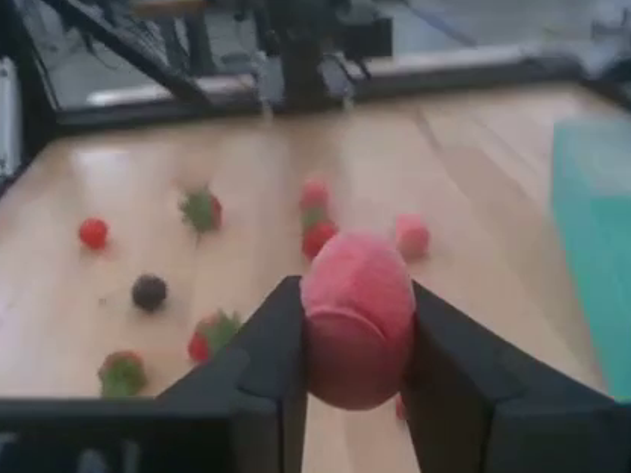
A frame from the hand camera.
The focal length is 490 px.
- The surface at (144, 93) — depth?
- 71.4 centimetres
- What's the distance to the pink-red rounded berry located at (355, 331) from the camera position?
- 8.4 centimetres
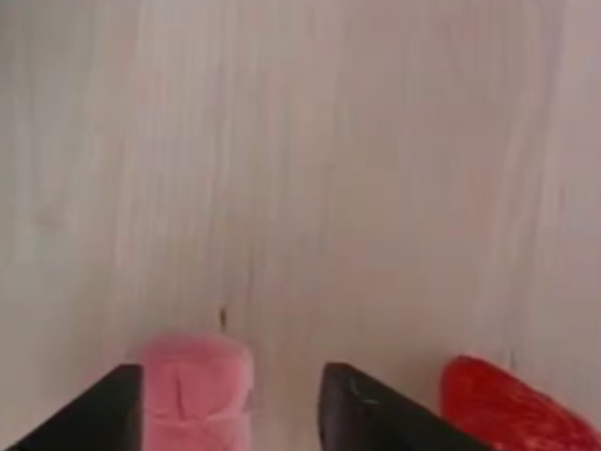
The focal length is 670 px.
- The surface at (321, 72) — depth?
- 15.7 centimetres
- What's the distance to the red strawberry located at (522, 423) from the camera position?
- 13.4 centimetres
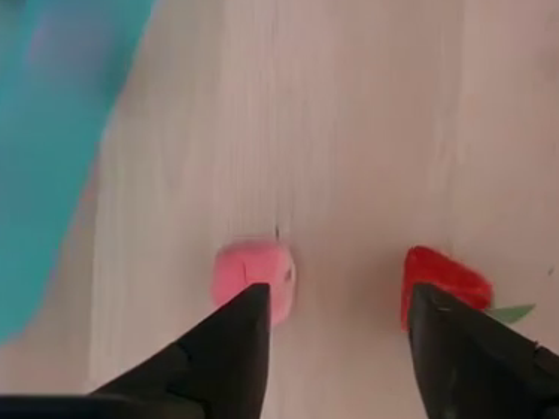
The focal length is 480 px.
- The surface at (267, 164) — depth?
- 19.2 centimetres
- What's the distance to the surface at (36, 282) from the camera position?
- 18.9 centimetres
